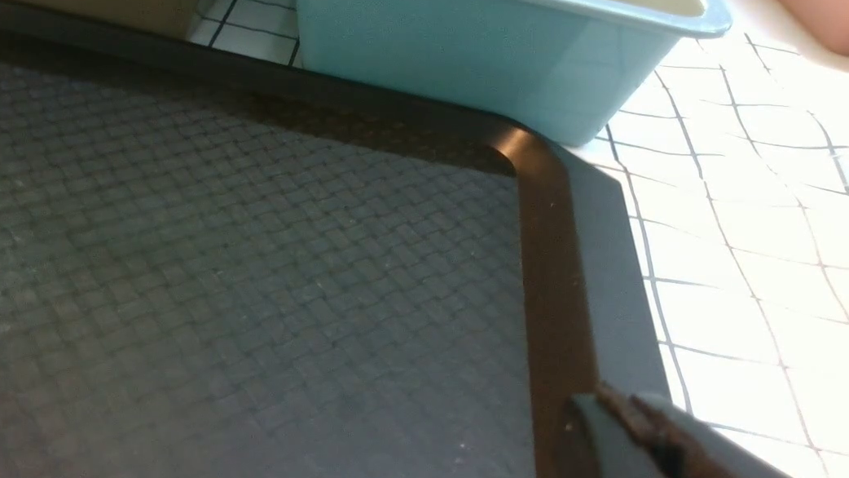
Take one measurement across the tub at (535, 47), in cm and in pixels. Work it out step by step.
True span ≈ 16.0 cm
Opposite edges: (301, 46), (671, 46)
Span in the image = 671 - 301 = 370 px
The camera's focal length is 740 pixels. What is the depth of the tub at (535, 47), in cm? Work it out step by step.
Distance = focal length × true span / span in the image = 740 × 16.0 / 370 = 32.0 cm
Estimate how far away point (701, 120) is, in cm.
37.8
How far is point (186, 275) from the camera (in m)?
0.260
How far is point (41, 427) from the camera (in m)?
0.209
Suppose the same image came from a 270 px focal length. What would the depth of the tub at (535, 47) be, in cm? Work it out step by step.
Distance = focal length × true span / span in the image = 270 × 16.0 / 370 = 11.7 cm
